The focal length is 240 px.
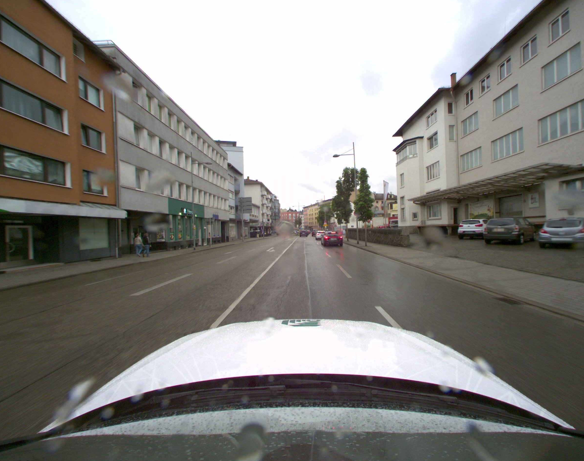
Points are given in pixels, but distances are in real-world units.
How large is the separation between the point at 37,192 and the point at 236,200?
112ft

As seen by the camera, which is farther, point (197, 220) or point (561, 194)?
point (197, 220)

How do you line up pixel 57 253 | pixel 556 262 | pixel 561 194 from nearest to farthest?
pixel 556 262
pixel 57 253
pixel 561 194

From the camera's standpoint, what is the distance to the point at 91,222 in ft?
49.4

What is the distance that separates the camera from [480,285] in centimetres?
615

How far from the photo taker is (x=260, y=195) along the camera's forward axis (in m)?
71.0

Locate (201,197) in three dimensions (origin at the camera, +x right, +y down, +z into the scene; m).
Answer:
(-11.44, -4.10, 30.35)

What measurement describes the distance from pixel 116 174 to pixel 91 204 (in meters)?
3.05

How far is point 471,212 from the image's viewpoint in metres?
27.5

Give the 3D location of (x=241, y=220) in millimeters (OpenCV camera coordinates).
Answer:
(-10052, -2015, 48029)

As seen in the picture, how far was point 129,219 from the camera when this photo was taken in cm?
2004

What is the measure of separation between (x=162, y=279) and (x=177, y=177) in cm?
1908

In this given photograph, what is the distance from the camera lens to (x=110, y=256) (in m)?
16.3

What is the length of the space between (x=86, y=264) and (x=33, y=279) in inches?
153

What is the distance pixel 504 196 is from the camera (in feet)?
75.2

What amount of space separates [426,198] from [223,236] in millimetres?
31296

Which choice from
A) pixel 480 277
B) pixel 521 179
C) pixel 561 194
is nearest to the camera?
pixel 480 277

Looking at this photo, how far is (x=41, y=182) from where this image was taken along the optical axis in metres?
11.5

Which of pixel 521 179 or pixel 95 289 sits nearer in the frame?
pixel 95 289

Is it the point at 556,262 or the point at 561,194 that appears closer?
the point at 556,262

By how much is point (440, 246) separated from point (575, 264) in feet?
23.3

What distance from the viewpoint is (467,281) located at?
262 inches

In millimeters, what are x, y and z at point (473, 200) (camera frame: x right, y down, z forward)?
(21092, -3465, 27059)
